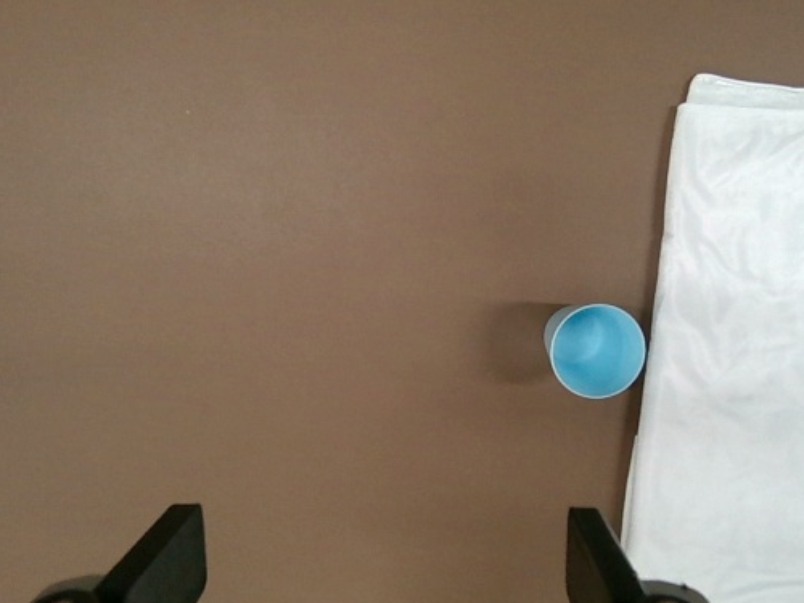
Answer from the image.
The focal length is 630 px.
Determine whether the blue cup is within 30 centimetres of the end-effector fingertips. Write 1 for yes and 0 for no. 0
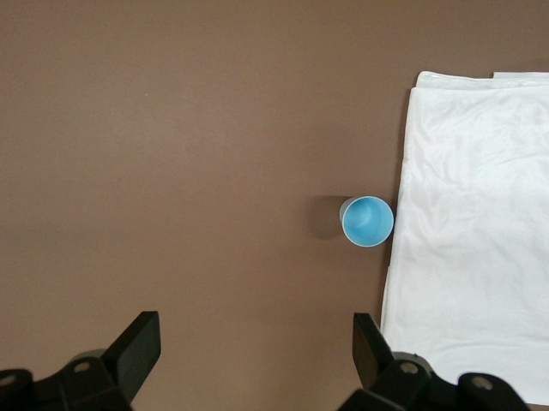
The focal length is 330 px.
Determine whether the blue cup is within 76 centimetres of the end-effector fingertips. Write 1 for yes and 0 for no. 1
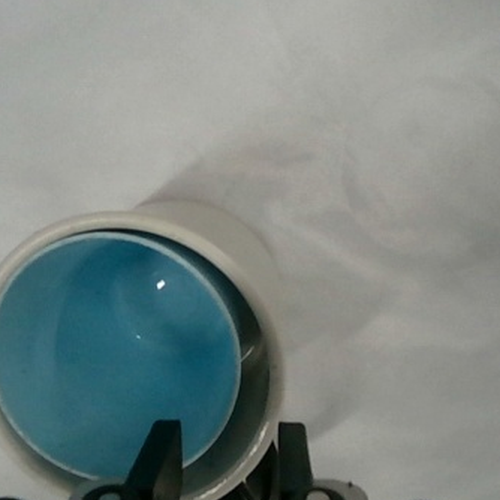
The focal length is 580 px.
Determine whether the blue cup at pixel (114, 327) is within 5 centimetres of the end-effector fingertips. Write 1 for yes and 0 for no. 0
